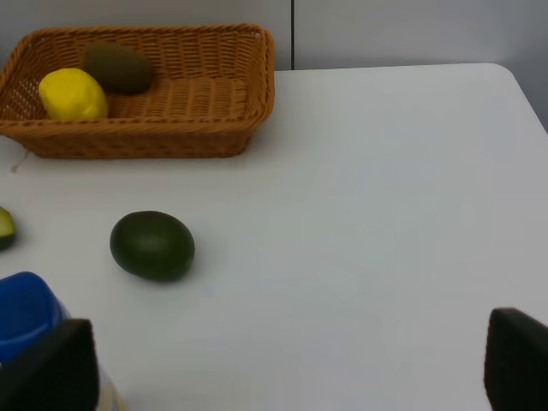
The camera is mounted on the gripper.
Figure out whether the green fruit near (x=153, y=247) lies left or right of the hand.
left

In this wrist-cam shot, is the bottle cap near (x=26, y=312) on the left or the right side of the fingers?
left

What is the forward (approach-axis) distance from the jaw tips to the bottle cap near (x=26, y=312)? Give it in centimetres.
11.4

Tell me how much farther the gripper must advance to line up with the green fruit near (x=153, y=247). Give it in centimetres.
28.4

